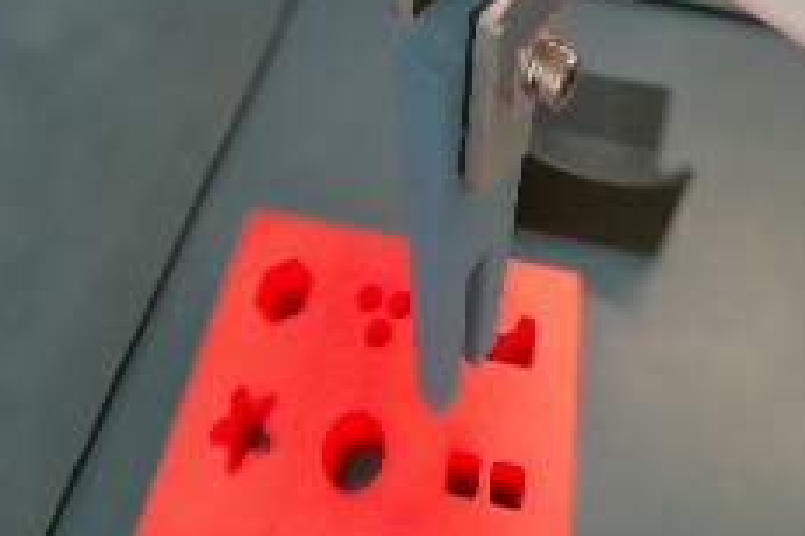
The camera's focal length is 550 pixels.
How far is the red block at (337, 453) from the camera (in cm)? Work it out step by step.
Physical size ~ 22.8 cm
Opposite edges: (171, 447), (573, 463)
Size in the image = sqrt((573 - 171)**2 + (463 - 447)**2) = 402 px
Depth = focal length * physical size / size in the image = 550 * 22.8 / 402 = 31.2 cm
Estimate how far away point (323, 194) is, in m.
0.451
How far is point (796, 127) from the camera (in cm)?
46.2
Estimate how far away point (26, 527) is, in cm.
33.1
